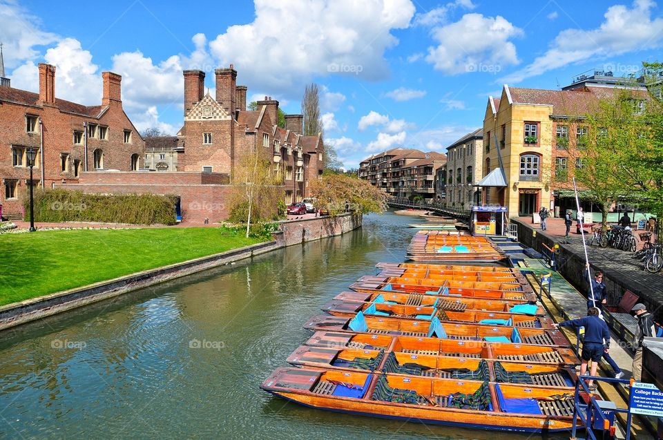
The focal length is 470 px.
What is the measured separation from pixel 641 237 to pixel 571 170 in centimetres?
1422

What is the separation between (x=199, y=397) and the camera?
10.3m

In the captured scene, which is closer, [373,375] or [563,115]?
[373,375]

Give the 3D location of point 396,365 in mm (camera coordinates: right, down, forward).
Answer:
(1447, 3216, 10484)

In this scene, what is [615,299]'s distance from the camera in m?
14.9

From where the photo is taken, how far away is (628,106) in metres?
21.7

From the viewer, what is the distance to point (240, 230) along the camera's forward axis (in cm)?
3173

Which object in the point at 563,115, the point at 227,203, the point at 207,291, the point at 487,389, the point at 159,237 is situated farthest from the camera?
the point at 563,115

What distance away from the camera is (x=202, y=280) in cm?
2194

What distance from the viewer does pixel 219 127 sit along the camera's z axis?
1677 inches

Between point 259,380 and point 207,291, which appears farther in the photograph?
point 207,291

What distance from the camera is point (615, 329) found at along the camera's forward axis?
1165 centimetres

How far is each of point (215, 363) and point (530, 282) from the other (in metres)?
13.9

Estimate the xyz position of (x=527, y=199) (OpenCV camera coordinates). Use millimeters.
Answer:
(17944, -1829, 43188)

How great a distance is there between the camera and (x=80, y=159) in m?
40.2

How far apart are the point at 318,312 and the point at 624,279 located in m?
9.92

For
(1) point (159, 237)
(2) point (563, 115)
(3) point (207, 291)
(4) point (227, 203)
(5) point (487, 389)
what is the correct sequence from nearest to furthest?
(5) point (487, 389) < (3) point (207, 291) < (1) point (159, 237) < (4) point (227, 203) < (2) point (563, 115)

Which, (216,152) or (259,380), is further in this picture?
(216,152)

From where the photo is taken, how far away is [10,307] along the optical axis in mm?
13969

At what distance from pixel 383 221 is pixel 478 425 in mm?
52210

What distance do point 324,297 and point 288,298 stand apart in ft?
4.84

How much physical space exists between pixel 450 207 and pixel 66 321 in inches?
2278

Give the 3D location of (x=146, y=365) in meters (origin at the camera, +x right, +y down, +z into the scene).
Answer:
(-4.67, 3.68, 11.95)
